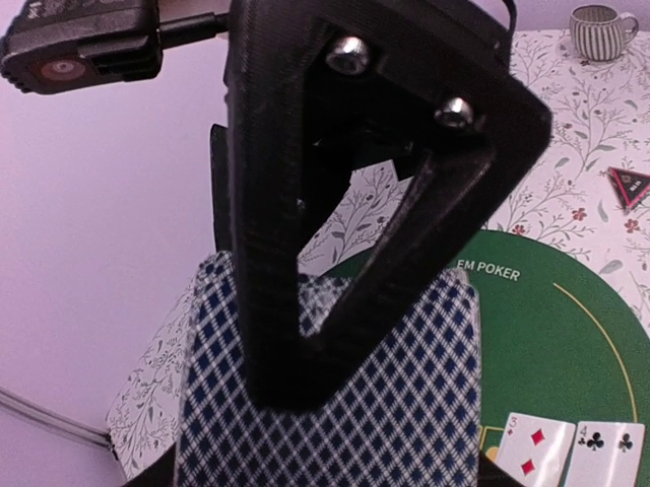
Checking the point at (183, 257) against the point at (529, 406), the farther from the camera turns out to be the point at (183, 257).
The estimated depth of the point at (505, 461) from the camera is 8.5 inches.
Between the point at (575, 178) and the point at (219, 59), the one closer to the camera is the point at (575, 178).
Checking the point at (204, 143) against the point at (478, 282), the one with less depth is the point at (478, 282).
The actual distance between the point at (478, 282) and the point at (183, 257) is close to 20.5 inches.
